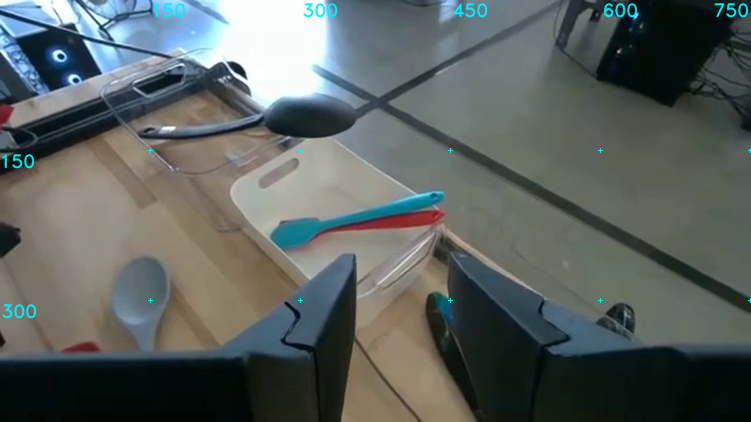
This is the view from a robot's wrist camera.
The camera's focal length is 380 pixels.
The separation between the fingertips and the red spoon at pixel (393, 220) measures 28.0 cm.
